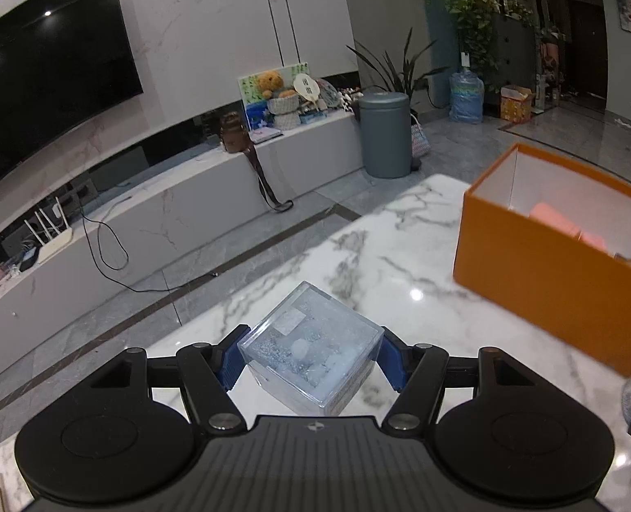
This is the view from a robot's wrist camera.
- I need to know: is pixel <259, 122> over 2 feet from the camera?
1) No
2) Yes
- 2
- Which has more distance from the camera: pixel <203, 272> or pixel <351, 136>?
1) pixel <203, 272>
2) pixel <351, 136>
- 2
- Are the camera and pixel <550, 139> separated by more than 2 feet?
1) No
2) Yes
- 2
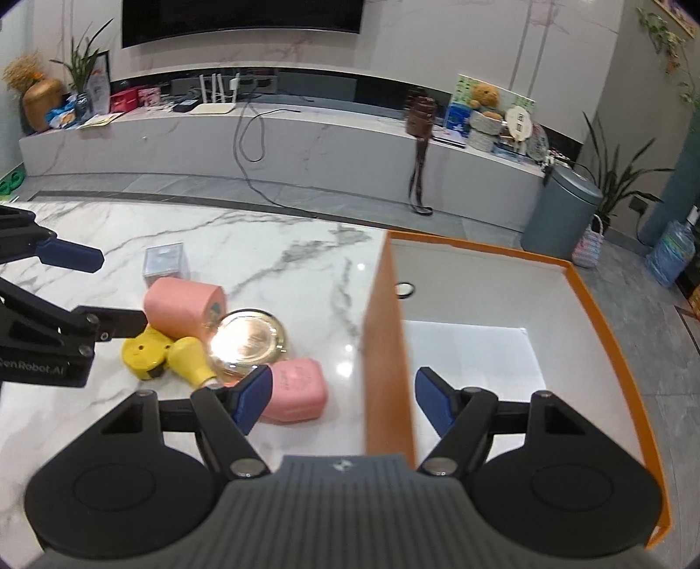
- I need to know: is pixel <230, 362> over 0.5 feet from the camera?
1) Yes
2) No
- 1
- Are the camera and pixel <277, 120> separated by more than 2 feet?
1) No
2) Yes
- 2
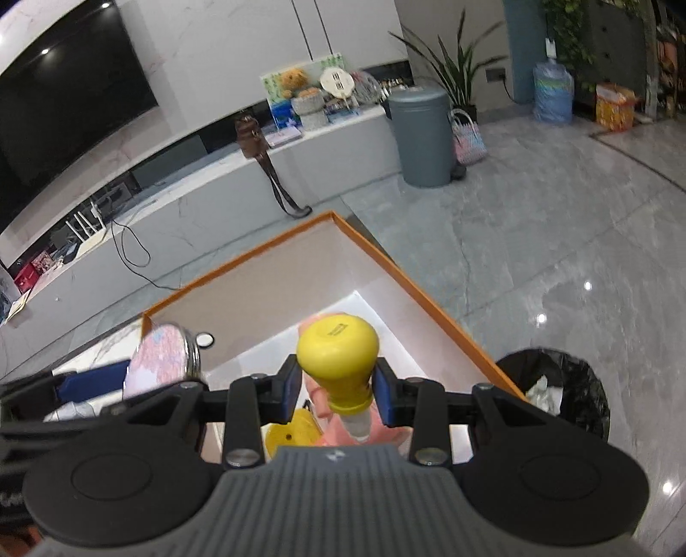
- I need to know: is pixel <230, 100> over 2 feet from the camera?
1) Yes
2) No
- 1
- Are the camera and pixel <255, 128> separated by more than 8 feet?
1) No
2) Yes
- 1
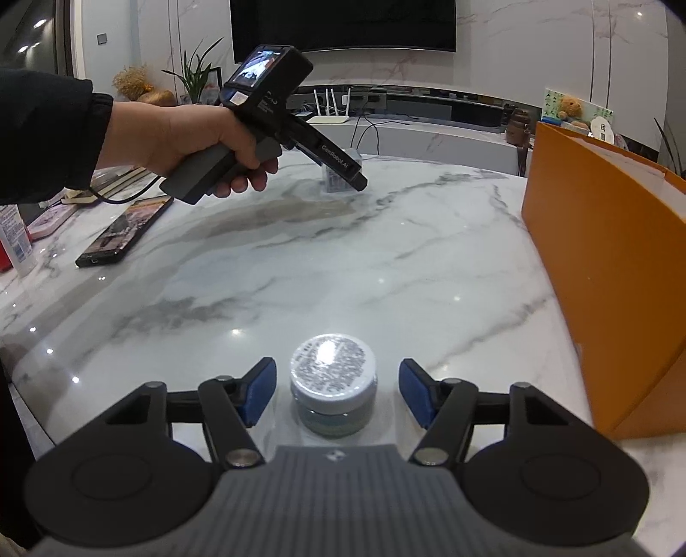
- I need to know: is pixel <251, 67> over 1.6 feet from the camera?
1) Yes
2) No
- 2
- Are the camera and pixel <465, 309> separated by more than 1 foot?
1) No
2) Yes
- 1
